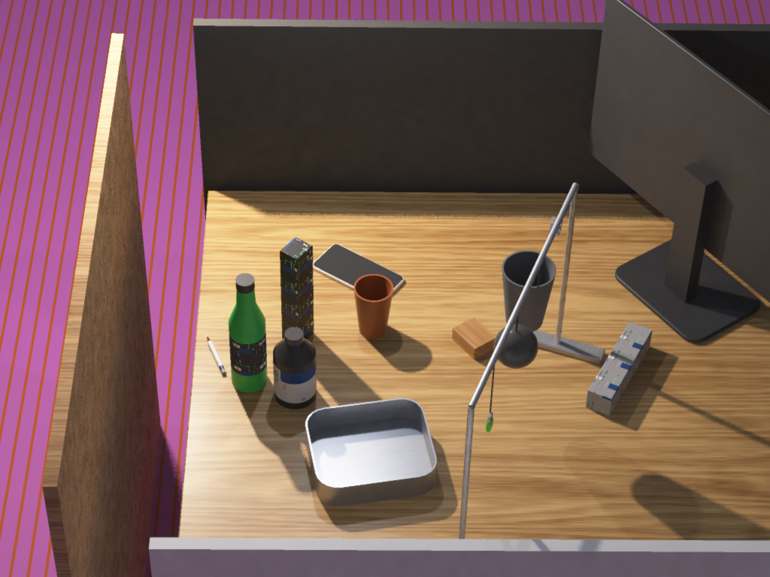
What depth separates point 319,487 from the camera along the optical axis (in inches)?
119.05

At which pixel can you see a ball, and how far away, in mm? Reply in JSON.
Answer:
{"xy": [518, 347], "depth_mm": 2869}

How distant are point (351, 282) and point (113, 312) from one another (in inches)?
16.84

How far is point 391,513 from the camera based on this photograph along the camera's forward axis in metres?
3.028

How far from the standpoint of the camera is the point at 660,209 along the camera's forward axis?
335.3 centimetres

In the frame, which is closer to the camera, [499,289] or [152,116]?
[499,289]

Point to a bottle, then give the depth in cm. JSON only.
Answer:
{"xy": [295, 370], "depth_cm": 311.5}

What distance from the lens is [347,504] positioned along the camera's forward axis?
3.035 metres

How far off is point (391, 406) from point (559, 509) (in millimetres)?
322

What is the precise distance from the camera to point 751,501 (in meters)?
3.058

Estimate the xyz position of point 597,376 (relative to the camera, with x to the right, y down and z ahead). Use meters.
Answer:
(0.349, 0.144, 3.190)

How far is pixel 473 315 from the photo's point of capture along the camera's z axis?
131.56 inches

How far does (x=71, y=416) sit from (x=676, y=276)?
114.1cm

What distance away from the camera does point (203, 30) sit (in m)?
3.324

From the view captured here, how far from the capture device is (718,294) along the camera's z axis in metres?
3.375

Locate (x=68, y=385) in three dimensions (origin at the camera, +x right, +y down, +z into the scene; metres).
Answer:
(-0.446, 0.137, 2.739)

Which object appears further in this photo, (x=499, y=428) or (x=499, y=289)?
(x=499, y=289)

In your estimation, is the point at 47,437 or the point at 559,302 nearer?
the point at 559,302

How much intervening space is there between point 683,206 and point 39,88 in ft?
6.896
